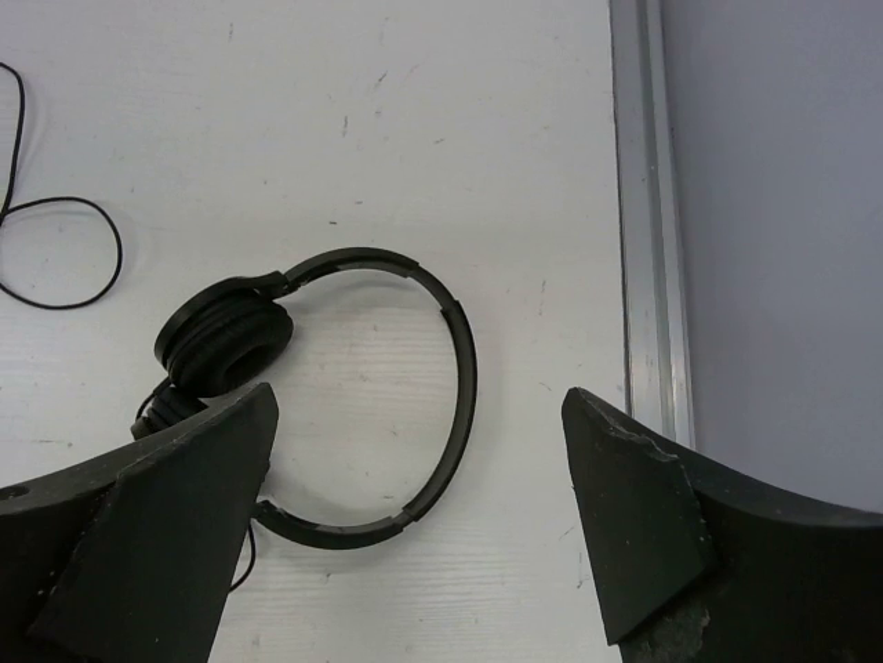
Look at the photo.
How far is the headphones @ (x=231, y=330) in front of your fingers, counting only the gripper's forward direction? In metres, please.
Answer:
0.093 metres
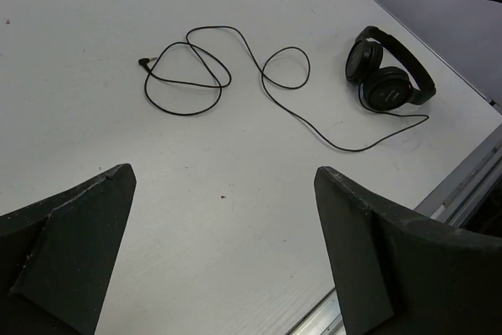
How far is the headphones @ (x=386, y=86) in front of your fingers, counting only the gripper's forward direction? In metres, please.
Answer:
0.286 metres
